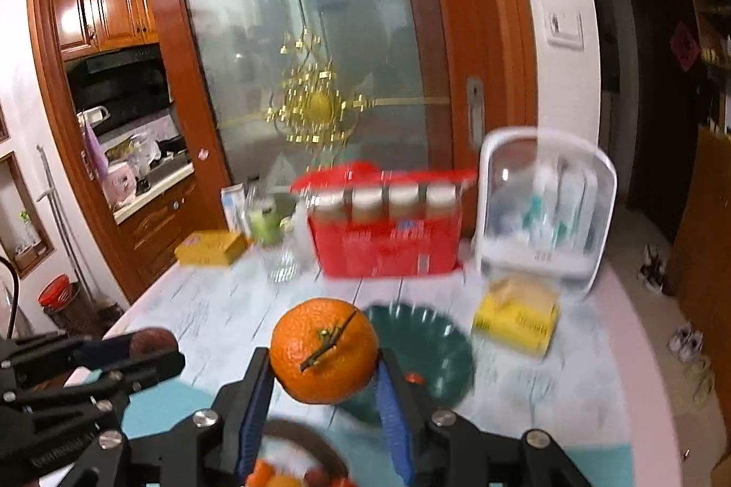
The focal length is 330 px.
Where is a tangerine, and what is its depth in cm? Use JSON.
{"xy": [337, 374], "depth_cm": 10.1}
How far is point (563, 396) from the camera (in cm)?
35.9
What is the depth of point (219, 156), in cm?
83.4
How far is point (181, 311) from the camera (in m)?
0.686
